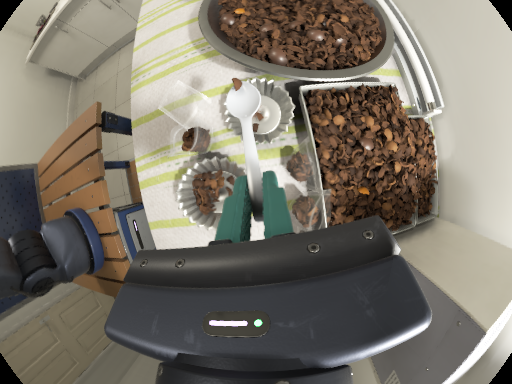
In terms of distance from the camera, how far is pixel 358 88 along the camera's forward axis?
0.285 meters

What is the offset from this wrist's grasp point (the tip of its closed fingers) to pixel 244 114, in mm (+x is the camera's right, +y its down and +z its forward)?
(-12, -67, 12)

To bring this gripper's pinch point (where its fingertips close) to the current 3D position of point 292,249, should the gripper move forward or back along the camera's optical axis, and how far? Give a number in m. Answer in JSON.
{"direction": "back", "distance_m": 0.093}

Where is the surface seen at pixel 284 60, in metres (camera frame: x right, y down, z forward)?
(0.048, -0.223, 0.251)

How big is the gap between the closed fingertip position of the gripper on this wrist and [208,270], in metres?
0.102

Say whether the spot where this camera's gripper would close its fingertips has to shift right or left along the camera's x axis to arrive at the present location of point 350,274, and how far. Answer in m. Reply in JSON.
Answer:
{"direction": "right", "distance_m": 0.026}

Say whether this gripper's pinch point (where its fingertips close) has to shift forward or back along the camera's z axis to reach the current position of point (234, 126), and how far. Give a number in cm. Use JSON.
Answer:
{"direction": "forward", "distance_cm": 18.3}

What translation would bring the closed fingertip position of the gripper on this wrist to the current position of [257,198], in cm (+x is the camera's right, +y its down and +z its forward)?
(0.0, 1.2, -1.6)

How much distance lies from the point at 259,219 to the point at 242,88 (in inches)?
5.54

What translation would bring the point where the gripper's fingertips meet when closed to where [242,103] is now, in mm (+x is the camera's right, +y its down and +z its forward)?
(-15, -85, 21)

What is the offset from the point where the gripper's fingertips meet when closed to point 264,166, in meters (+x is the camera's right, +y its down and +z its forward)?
(0.016, -0.044, 0.208)

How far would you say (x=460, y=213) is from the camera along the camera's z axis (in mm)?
243

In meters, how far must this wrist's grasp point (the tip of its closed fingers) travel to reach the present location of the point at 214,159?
0.204

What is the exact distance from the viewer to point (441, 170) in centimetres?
30.5

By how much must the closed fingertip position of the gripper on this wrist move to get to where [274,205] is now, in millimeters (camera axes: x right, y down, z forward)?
(9, 15, -49)

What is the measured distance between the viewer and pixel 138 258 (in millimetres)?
69

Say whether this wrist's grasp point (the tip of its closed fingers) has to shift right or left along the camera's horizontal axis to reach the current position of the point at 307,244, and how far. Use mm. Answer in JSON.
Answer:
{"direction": "right", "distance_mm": 17}

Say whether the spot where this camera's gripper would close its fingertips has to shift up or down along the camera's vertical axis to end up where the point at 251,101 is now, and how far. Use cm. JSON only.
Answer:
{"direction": "up", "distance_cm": 8.6}
